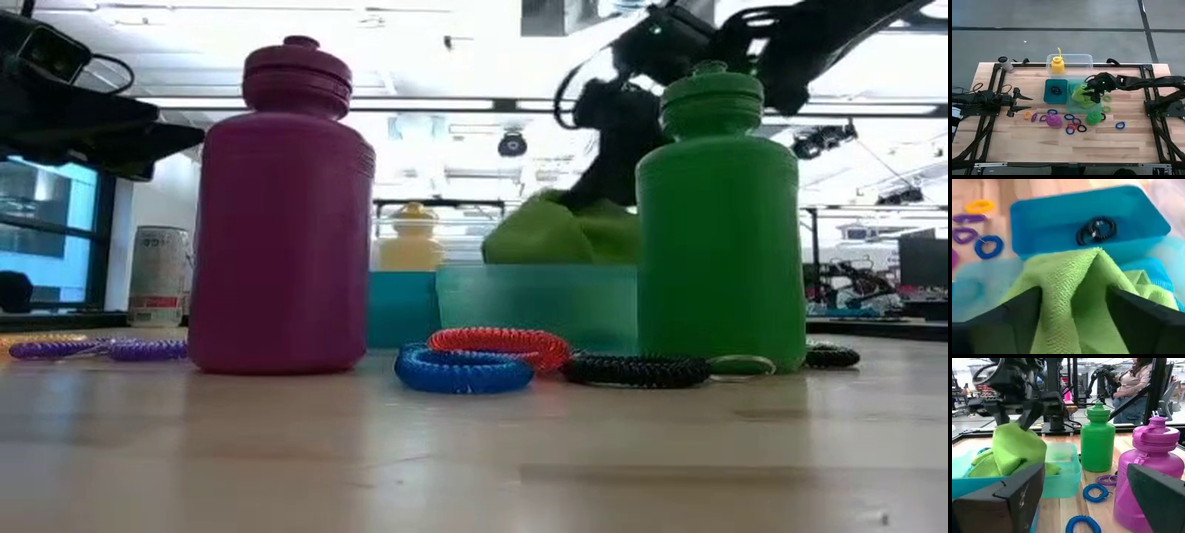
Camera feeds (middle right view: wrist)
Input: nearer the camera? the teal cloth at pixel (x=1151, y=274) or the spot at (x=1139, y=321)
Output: Of the teal cloth at pixel (x=1151, y=274) and the spot at (x=1139, y=321), nearest the camera position is the spot at (x=1139, y=321).
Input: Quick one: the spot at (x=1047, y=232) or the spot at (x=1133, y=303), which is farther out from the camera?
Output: Between the spot at (x=1047, y=232) and the spot at (x=1133, y=303), the one that lies farther from the camera is the spot at (x=1047, y=232).
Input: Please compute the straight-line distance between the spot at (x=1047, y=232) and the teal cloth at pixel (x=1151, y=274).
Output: Between the spot at (x=1047, y=232) and the teal cloth at pixel (x=1151, y=274), the distance is 192 mm.
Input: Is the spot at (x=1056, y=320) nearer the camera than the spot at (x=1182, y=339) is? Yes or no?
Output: No.
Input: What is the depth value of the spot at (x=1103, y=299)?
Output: Relative to the camera, the spot at (x=1103, y=299) sits at a depth of 116 mm.
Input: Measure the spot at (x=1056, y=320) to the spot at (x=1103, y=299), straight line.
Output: A string stretched from the spot at (x=1056, y=320) to the spot at (x=1103, y=299) would measure 43 mm.
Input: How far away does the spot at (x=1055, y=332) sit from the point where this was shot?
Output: The camera depth at the spot at (x=1055, y=332) is 88 mm.
